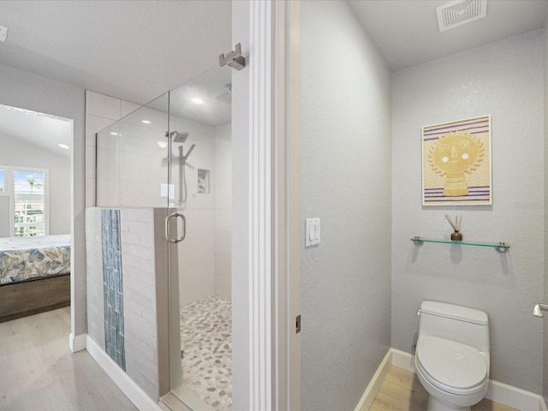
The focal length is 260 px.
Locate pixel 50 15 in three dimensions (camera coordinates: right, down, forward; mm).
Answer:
(-1313, -1112, 1496)

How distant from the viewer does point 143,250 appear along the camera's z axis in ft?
5.14

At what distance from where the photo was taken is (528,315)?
5.25 feet

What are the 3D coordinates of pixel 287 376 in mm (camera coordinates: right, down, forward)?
(42, 535, 798)

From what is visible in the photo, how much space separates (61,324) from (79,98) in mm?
2461

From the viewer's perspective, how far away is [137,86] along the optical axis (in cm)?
237

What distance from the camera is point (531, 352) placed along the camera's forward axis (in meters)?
1.60

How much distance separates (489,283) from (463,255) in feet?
0.73

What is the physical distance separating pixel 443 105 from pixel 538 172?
0.71 m

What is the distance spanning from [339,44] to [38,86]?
2.47m

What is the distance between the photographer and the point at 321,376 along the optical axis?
111 cm

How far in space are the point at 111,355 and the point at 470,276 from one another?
270 cm

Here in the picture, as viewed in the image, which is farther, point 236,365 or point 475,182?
point 475,182

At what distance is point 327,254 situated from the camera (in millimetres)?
1146

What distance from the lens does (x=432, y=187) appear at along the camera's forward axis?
6.24ft

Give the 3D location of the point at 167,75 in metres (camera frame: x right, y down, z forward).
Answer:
(-0.92, -1.12, 2.20)

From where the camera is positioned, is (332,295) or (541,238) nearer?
(332,295)

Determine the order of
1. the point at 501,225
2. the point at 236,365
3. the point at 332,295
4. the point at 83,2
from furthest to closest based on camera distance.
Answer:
the point at 501,225 → the point at 83,2 → the point at 332,295 → the point at 236,365

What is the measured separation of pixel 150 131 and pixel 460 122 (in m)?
2.22

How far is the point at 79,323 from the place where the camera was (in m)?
2.37

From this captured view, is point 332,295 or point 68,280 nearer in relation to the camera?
point 332,295

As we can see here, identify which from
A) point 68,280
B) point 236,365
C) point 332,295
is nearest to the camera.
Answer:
point 236,365

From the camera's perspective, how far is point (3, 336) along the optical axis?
257 cm
